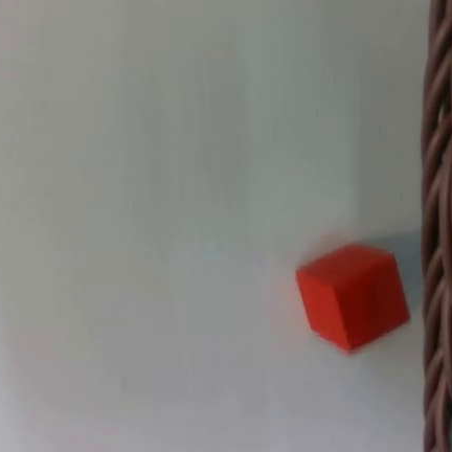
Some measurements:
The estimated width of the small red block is 3.9 cm.
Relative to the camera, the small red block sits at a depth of 23.5 cm.
